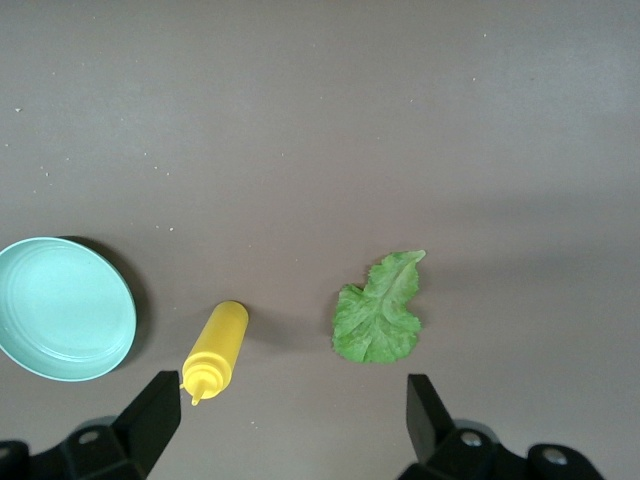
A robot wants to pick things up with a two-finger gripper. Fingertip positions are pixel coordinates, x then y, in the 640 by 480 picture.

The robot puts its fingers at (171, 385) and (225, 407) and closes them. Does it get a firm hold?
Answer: No

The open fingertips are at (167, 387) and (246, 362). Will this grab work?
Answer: Yes

